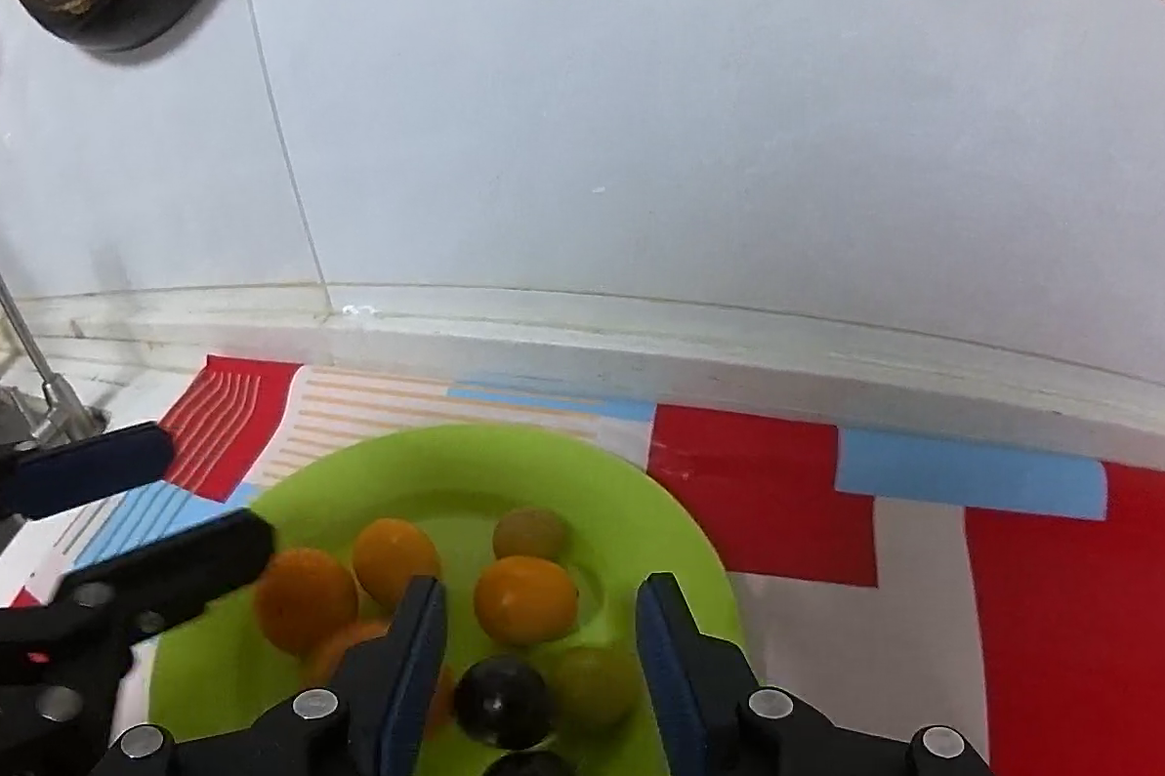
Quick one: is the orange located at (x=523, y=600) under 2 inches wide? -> Yes.
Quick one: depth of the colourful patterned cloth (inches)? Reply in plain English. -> It's roughly 9 inches from the lens.
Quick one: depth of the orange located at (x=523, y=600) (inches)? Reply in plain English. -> Estimated at 8 inches.
